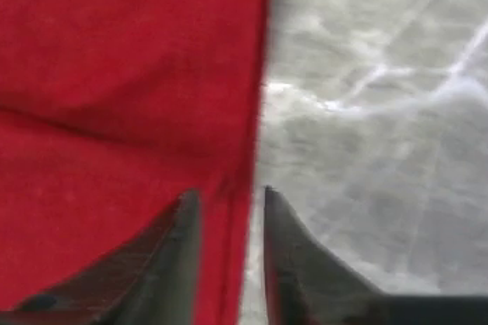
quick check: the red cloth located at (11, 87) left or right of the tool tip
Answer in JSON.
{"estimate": "left"}
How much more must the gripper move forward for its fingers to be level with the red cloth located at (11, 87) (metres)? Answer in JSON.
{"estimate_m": 0.06}
